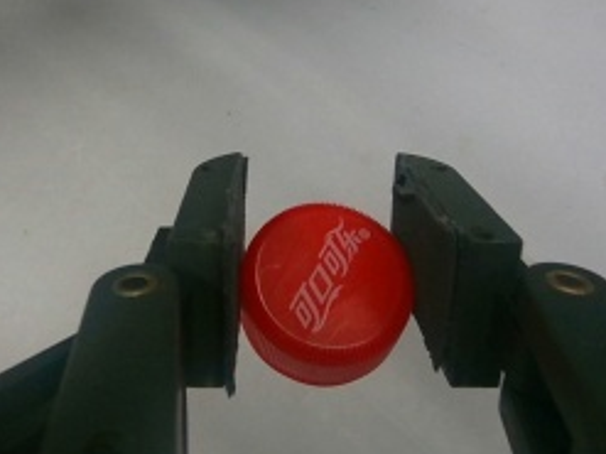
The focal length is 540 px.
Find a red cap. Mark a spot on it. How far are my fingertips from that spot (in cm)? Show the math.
Where the fingertips would meet: at (313, 197), depth ≈ 11.2 cm
Red cap: at (325, 290), depth ≈ 8.3 cm
Ahead = object depth - fingertip depth = 8.3 - 11.2 = -2.9 cm
Right of the fingertips ≈ -0.1 cm
Down from the fingertips ≈ 1.3 cm
Total distance = √(ahead² + right² + down²) = √((-2.9)² + (-0.1)² + 1.3²) = 3.2 cm
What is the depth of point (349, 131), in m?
0.19
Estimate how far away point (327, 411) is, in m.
0.15
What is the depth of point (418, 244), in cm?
8.8
